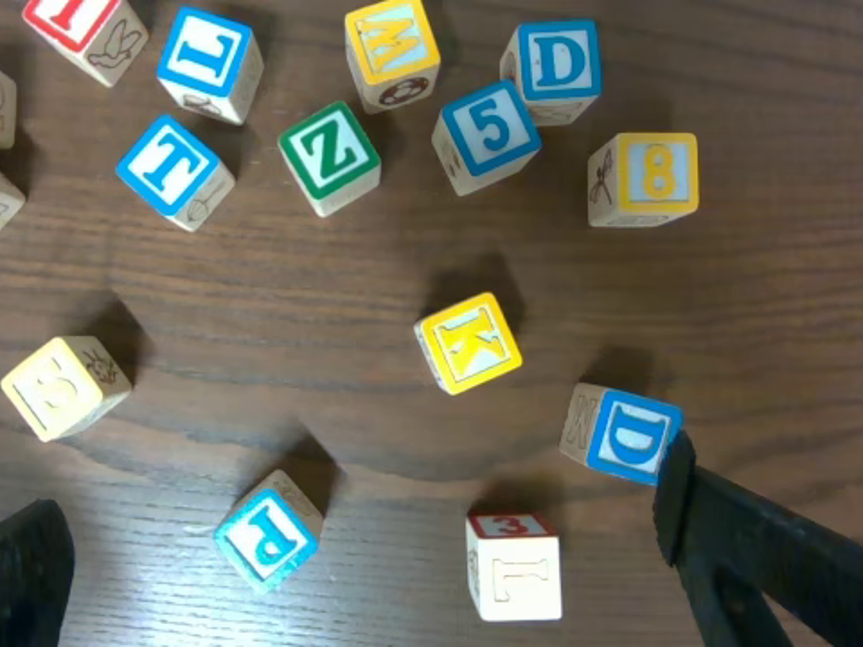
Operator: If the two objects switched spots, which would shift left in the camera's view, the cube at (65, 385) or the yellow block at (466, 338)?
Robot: The yellow block.
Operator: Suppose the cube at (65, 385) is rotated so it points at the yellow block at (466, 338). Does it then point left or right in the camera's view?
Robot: Right.
